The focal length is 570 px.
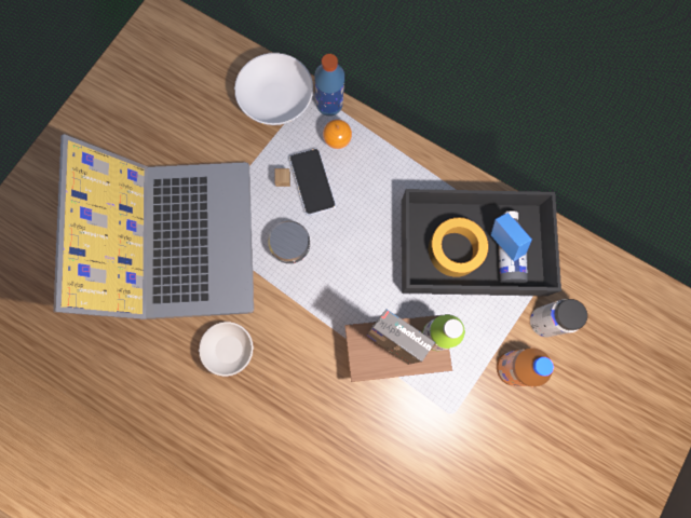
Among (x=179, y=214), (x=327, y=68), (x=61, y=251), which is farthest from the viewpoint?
(x=179, y=214)

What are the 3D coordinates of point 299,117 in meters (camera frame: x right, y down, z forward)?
(-0.100, -0.310, 1.244)

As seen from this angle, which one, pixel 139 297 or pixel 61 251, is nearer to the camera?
pixel 61 251

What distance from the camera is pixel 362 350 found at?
108.1 cm

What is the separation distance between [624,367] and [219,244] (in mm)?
856

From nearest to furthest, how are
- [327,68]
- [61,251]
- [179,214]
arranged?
[61,251] < [327,68] < [179,214]

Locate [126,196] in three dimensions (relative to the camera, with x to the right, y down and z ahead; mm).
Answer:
(-436, -124, 1134)

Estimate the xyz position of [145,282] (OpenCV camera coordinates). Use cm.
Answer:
(-40.3, 4.7, 114.3)

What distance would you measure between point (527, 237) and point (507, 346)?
0.760ft

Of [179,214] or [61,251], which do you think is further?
[179,214]

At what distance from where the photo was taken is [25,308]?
3.739 ft

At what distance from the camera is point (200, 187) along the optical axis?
3.905ft

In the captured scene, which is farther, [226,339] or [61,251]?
[226,339]

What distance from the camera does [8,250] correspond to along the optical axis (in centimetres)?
116.3

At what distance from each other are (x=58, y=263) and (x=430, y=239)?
705 millimetres

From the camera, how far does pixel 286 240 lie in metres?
1.15

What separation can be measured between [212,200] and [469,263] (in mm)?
542

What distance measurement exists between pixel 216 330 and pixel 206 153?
0.38 metres

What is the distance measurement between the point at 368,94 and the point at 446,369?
4.066ft

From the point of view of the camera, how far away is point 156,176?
3.915 feet

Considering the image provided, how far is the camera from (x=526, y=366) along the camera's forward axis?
100.9cm

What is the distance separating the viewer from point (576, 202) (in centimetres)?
196.3

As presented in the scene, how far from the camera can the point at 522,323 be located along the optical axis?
1.17 m
